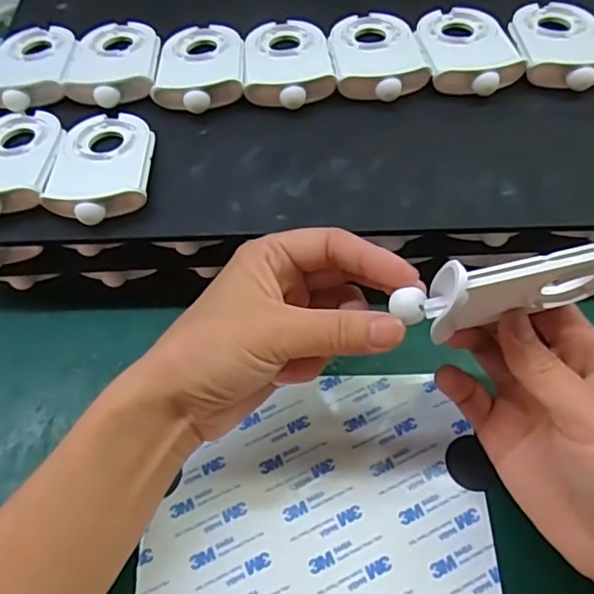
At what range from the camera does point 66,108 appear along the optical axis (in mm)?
381

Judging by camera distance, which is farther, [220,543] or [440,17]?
[440,17]

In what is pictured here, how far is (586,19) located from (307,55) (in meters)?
0.194

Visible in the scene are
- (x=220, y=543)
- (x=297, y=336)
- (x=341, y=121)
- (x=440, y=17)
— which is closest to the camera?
(x=297, y=336)

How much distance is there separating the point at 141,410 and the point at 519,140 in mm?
267

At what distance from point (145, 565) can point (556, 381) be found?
0.697 feet

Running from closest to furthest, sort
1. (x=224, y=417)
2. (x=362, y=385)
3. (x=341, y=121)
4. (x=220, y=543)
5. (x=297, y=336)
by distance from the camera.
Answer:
(x=297, y=336)
(x=224, y=417)
(x=220, y=543)
(x=362, y=385)
(x=341, y=121)

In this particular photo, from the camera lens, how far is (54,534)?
0.766 ft

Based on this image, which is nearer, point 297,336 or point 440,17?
point 297,336

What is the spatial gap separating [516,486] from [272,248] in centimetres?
15.8

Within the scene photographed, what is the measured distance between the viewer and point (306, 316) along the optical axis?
237 millimetres

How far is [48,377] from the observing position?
1.132 feet

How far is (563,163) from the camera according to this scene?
1.092ft

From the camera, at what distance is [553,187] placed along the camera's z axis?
0.324 metres

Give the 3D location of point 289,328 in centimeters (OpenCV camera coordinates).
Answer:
(-0.3, 1.3, 23.3)

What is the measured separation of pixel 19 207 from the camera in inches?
13.05

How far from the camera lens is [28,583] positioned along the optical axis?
22.8 cm

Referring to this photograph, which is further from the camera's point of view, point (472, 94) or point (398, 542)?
point (472, 94)

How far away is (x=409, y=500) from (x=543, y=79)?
0.274 metres

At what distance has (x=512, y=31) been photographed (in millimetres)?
383

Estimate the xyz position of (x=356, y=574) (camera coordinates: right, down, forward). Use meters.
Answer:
(0.029, 0.135, 0.276)

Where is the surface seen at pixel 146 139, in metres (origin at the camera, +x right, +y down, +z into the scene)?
(-0.094, -0.098, 0.354)

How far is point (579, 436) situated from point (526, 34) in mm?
286
